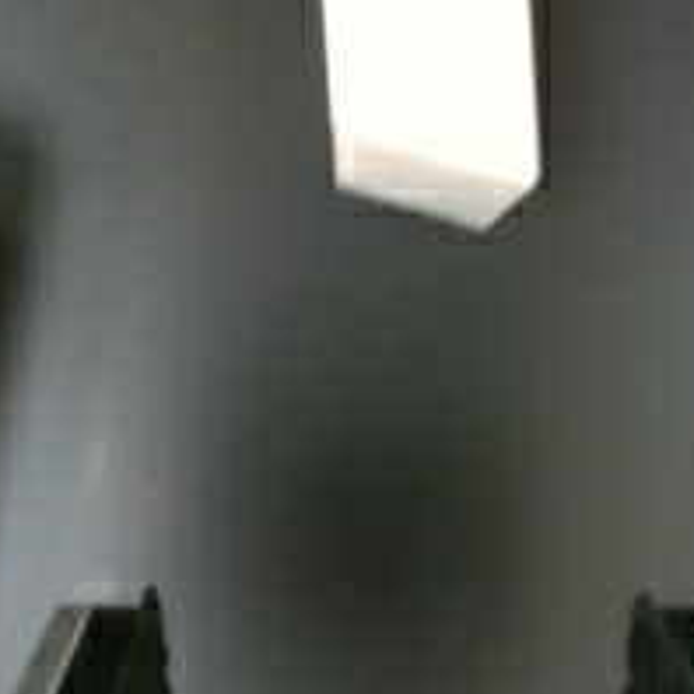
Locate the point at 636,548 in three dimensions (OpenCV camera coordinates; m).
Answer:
(0.067, 0.026, 0.128)

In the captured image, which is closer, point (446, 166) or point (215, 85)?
point (446, 166)

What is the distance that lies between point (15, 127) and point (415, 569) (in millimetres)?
108

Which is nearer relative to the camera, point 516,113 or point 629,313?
point 516,113

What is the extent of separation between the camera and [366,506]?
5.03 inches

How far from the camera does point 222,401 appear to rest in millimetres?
128

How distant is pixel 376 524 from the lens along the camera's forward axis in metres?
0.13

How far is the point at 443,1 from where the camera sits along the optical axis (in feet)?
0.31

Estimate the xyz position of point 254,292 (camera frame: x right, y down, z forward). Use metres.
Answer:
(-0.021, -0.007, 0.128)

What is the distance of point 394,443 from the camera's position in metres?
0.13

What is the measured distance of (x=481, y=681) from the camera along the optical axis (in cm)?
12.7

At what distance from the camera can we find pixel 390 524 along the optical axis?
0.13 metres

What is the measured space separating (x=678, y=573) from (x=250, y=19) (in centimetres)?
12.3

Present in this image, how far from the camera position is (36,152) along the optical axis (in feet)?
0.42

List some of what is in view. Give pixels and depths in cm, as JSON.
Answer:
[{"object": "white leg", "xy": [429, 89], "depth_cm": 9.4}]

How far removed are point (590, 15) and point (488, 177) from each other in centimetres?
5.5

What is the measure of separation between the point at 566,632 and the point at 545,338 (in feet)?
0.13
